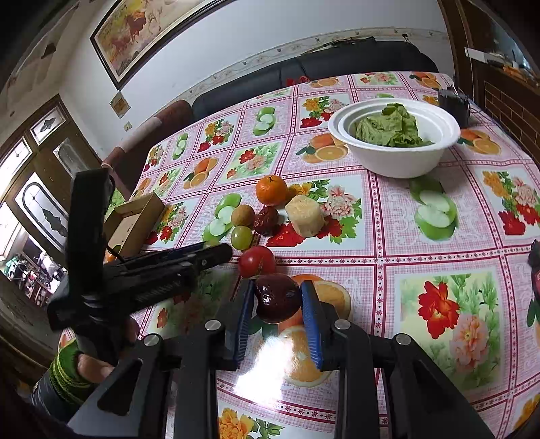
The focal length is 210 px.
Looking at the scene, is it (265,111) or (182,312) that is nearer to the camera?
(182,312)

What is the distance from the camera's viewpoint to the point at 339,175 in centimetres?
23.1

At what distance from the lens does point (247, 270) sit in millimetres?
171

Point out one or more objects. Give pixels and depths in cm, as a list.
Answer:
- tangerine [271, 190]: 22.4 cm
- bench [242, 89]: 122.3 cm
- dark plum [277, 299]: 11.2 cm

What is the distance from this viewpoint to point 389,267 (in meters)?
0.15

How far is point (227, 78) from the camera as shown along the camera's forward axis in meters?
1.35

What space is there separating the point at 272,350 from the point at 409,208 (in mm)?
177

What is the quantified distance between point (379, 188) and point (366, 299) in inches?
4.73

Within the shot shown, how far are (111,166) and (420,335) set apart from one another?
1.56 meters

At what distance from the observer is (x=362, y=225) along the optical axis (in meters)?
0.18

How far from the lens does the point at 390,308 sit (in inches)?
4.99

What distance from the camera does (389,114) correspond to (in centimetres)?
18.9

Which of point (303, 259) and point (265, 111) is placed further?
point (265, 111)

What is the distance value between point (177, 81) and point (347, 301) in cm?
216.4

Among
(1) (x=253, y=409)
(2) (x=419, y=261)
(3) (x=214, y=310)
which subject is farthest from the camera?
(3) (x=214, y=310)

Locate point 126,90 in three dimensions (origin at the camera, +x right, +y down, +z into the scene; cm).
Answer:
(-167.2, -159.4, 145.3)

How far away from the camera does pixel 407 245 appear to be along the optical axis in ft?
0.49

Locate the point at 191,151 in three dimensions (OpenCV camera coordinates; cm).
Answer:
(-20.6, -19.8, 45.1)
